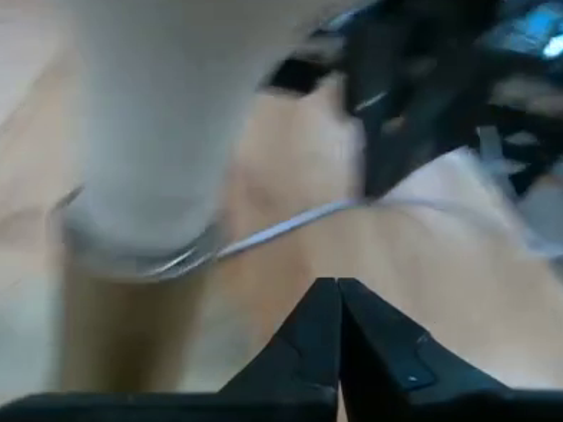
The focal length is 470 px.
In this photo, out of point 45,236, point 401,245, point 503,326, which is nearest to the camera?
point 45,236

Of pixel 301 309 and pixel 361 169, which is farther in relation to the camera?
pixel 361 169

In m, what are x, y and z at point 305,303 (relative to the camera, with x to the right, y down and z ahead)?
(0.005, 0.017, 0.086)

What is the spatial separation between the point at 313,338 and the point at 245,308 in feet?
0.449

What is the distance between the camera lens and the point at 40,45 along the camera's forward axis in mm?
331

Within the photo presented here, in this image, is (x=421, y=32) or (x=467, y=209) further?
(x=467, y=209)

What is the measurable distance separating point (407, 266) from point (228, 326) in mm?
118

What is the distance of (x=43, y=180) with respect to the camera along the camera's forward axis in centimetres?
22.9

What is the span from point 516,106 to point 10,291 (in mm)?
223

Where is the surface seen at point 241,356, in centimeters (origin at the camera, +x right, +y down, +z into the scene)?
(-1.6, 5.8, 18.5)

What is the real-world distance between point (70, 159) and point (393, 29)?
0.569ft

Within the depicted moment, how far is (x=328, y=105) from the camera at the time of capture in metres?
0.401

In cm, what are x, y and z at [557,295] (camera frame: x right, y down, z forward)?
(17.5, 5.4, 28.5)

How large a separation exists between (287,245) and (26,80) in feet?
0.635

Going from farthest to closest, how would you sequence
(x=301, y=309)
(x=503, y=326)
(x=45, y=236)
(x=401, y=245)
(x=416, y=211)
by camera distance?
1. (x=416, y=211)
2. (x=401, y=245)
3. (x=503, y=326)
4. (x=45, y=236)
5. (x=301, y=309)

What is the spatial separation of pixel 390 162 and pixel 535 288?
0.165 meters

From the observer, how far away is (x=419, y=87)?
0.617 feet

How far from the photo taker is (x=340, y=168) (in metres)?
0.325

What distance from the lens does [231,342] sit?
0.189 metres

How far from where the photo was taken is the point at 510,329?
9.67 inches

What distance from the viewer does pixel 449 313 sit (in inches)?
9.50

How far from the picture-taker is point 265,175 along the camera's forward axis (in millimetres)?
290
